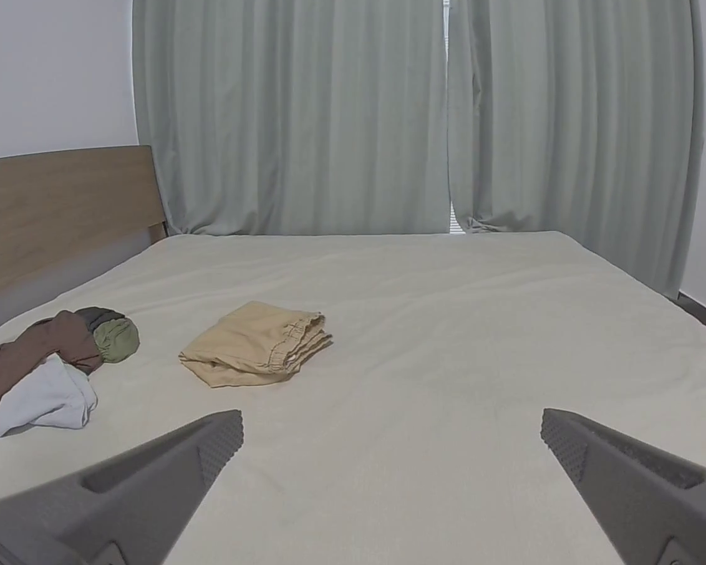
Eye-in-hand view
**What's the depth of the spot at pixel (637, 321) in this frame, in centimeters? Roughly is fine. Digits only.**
60

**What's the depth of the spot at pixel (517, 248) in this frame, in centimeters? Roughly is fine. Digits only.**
117

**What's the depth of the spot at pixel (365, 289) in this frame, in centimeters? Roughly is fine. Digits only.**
90

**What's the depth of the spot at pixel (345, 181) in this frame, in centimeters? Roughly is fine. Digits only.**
142

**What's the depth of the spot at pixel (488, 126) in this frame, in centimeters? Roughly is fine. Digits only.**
121

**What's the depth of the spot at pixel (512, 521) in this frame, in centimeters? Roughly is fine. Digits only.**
29

